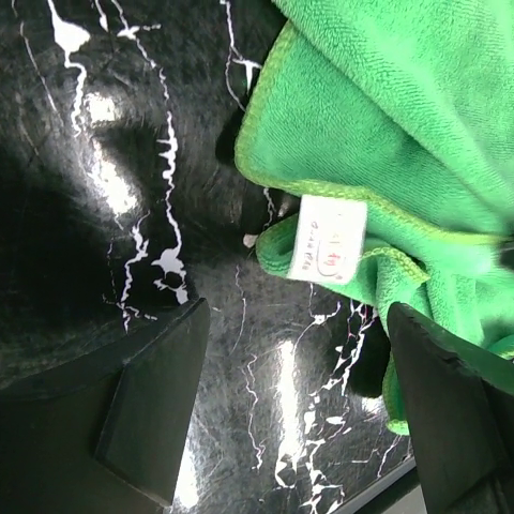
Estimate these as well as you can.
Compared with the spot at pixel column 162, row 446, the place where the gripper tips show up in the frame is higher.
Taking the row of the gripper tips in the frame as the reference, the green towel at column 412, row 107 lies above it.
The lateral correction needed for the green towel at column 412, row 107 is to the right.
